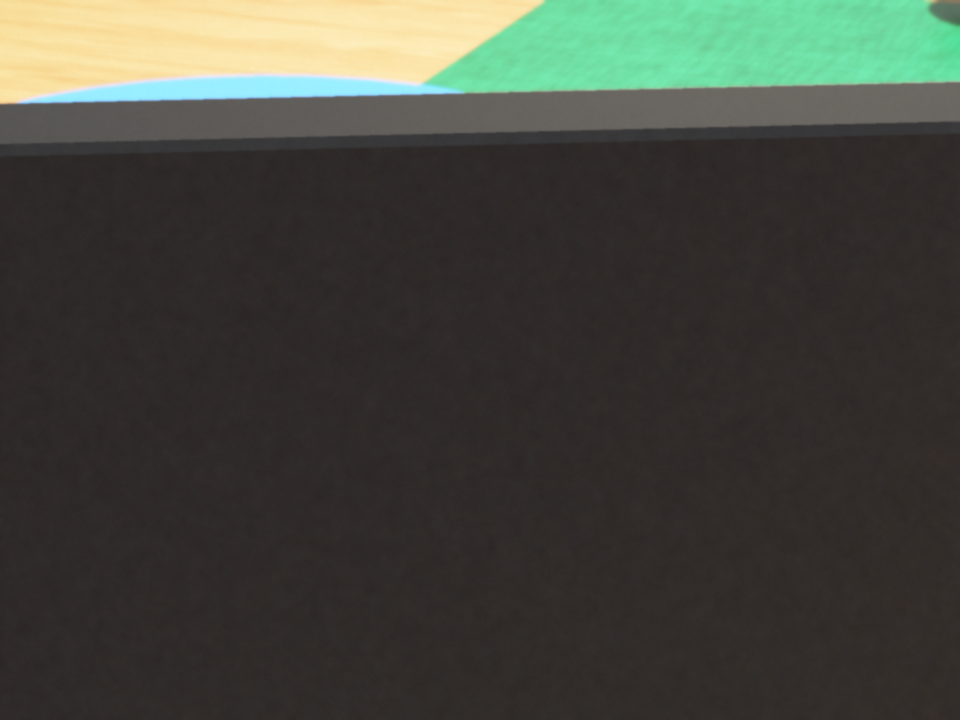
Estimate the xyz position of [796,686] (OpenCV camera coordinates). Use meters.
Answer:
(0.049, 0.050, 0.443)

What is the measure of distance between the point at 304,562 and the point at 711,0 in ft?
2.553

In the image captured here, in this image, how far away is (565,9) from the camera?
114.3 cm

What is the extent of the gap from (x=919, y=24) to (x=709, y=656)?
2.351ft

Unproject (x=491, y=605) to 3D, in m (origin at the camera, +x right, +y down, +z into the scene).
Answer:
(0.002, 0.036, 0.418)

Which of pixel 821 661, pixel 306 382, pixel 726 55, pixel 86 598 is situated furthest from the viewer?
pixel 726 55

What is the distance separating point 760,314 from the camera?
14.30 inches

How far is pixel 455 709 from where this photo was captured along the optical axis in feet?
1.453

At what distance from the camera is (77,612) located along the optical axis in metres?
0.413

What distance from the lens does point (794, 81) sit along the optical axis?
1037 millimetres

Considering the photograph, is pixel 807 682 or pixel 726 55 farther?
pixel 726 55

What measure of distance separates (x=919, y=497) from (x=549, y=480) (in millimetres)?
52

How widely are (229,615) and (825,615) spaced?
87 mm

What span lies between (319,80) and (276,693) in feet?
1.779

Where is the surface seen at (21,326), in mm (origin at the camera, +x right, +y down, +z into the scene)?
(-57, -4, 357)

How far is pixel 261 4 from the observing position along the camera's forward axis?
3.793ft

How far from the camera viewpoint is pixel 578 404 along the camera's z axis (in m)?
0.377

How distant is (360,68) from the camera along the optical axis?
106.0 cm

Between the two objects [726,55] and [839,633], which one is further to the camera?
[726,55]

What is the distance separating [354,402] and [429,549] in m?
0.038

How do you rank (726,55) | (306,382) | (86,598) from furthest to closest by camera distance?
(726,55), (86,598), (306,382)

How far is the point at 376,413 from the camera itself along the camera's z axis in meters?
0.376
